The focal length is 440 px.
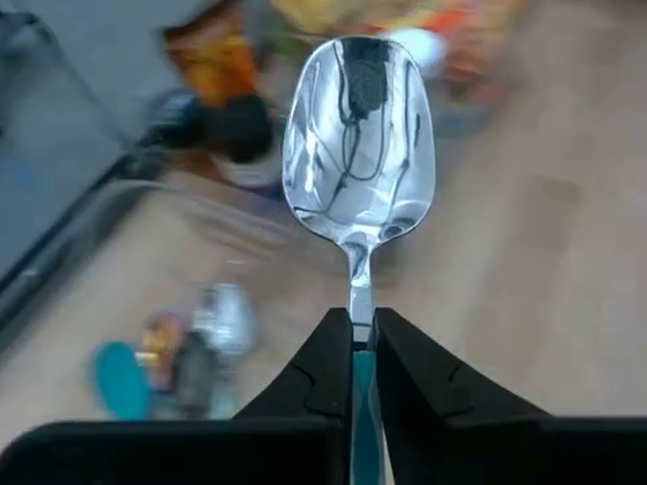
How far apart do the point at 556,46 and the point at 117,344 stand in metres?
0.489

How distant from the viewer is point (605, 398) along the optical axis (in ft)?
0.844

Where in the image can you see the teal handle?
(359, 385)

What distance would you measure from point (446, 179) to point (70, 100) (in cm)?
218.6

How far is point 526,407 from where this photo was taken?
2.37 inches

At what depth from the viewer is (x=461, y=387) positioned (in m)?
0.065

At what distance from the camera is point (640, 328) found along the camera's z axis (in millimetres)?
278

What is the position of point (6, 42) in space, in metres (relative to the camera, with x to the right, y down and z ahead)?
(-1.668, -1.050, 2.246)

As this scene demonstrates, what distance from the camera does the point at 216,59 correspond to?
1.198 feet

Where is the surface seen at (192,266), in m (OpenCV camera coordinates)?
(-0.108, 0.020, 0.357)

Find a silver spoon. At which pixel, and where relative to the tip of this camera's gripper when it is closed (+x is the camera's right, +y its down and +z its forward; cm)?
(359, 142), offset (0.1, -4.6, 0.6)

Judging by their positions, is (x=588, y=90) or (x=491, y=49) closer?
(x=491, y=49)

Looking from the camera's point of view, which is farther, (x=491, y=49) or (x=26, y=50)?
(x=26, y=50)

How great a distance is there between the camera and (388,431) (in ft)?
0.275

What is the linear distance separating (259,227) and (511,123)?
0.245 metres

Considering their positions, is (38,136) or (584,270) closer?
(584,270)

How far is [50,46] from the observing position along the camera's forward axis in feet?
7.752

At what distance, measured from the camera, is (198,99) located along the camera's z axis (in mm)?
309

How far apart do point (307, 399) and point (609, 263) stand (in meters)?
0.317
